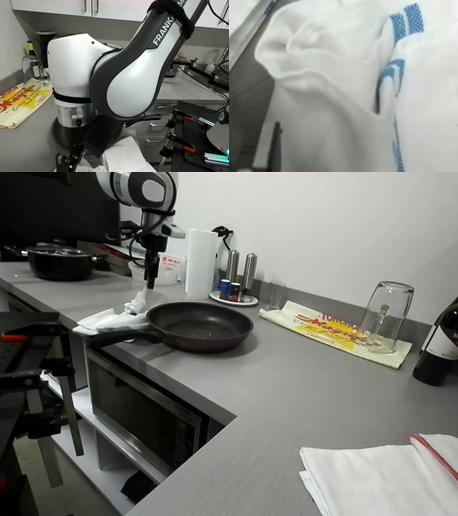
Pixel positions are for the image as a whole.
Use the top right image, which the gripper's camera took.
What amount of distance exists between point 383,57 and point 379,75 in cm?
1.1

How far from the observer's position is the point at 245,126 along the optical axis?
254 millimetres

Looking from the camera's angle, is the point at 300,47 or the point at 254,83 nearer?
the point at 300,47

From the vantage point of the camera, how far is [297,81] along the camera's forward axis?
21.1cm

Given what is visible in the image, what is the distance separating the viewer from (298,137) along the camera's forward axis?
0.764ft

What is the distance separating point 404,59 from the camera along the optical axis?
9.30 inches

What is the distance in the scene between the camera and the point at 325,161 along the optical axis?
0.758ft

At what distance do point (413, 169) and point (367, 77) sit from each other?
0.222 ft

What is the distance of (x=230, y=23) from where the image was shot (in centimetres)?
21.9

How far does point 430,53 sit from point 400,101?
3.4 centimetres

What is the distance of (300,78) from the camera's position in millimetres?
212

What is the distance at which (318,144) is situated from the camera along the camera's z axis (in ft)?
0.752

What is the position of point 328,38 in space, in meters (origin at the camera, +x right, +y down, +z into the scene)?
(-0.009, -0.028, 0.223)

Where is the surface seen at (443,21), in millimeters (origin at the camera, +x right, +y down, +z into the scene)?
(61, -40, 241)

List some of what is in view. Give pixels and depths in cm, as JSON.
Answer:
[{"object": "blue-striped white towel", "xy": [429, 114], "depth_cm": 24.2}]
